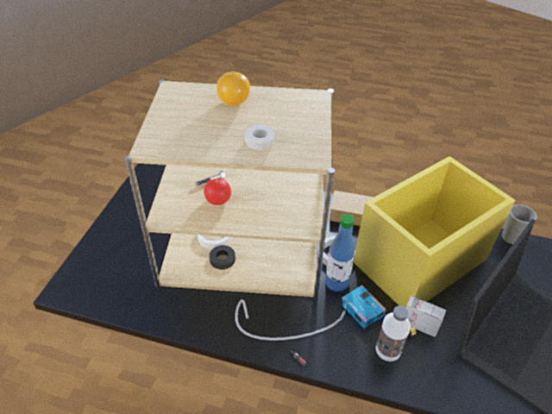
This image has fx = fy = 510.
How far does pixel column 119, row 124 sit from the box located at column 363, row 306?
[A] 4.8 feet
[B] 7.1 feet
[B] 7.1 feet
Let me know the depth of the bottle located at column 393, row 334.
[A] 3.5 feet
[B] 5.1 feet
[A] 3.5 feet
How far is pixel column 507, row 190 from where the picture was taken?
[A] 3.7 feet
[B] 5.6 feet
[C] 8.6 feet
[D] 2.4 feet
[C] 8.6 feet
